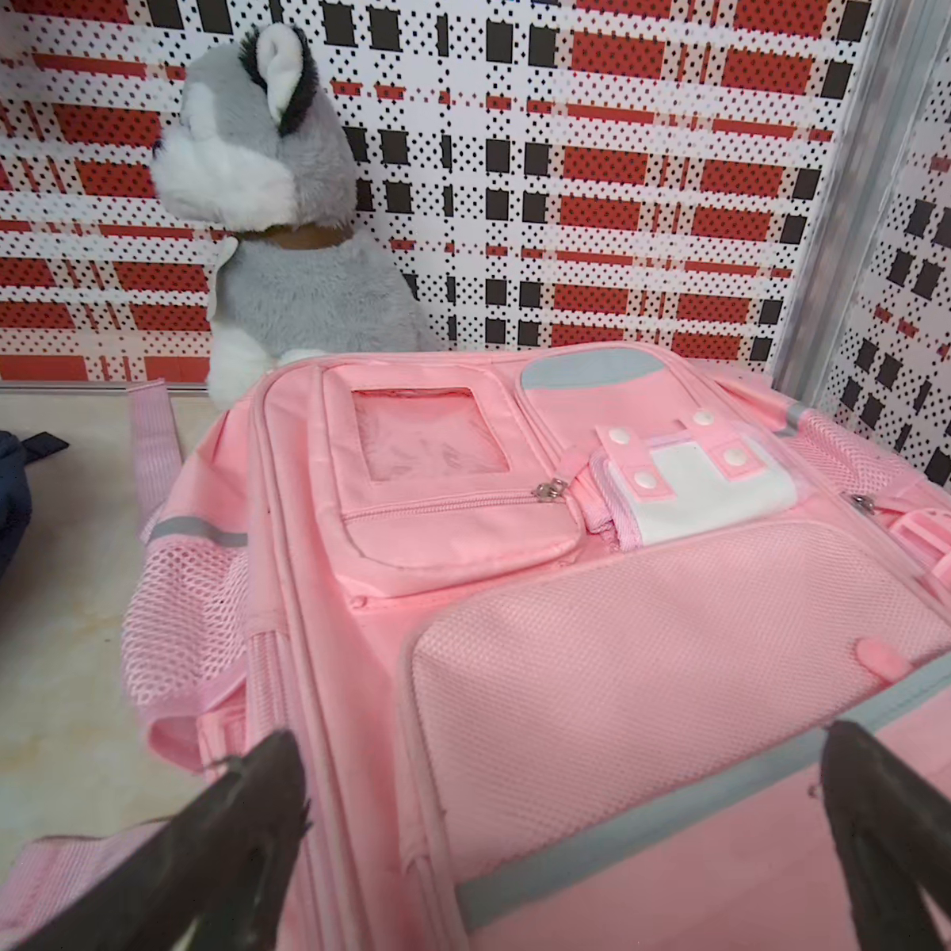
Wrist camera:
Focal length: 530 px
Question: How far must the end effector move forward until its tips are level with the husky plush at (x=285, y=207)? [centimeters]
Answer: 30.5

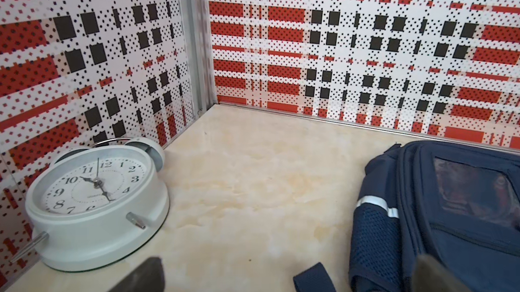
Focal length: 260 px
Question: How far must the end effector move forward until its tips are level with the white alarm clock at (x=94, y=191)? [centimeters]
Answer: 13.1

